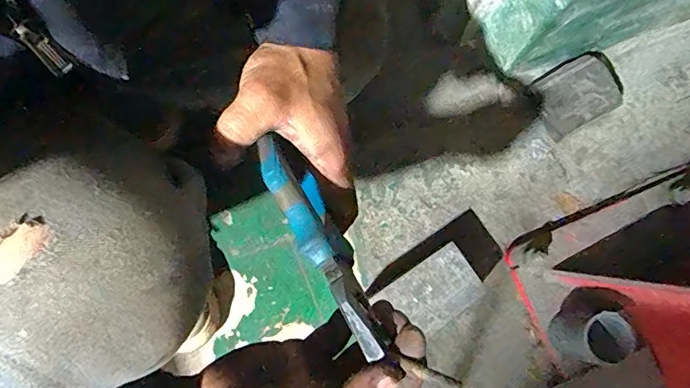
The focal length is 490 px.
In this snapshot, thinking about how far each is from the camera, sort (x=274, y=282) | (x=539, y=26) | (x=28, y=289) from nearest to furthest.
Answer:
1. (x=28, y=289)
2. (x=539, y=26)
3. (x=274, y=282)

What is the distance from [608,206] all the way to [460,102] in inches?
10.63

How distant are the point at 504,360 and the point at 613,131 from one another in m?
0.398

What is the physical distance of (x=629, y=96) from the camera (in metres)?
0.786

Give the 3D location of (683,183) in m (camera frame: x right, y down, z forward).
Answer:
(0.500, -0.016, 0.717)

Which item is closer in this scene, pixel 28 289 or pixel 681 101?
pixel 28 289

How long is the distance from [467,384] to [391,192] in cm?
28.5

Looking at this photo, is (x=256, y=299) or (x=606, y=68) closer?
(x=256, y=299)

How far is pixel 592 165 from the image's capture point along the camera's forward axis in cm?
74.7

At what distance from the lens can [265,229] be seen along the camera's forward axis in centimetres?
69.6

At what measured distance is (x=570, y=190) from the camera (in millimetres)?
736

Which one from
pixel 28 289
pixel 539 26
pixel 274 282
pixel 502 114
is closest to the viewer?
pixel 28 289

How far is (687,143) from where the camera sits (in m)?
0.756

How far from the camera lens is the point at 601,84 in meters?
0.731

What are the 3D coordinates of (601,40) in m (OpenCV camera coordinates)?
(0.385, -0.231, 0.730)

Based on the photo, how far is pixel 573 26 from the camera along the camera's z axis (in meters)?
0.640

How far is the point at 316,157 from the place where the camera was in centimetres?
32.7

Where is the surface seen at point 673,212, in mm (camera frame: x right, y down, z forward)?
(466, 26, 688)

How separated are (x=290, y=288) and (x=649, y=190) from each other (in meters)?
0.550

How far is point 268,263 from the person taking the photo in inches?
27.08

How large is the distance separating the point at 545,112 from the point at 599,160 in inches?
4.51

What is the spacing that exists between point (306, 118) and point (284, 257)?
1.336ft

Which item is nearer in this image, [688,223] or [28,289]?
[28,289]
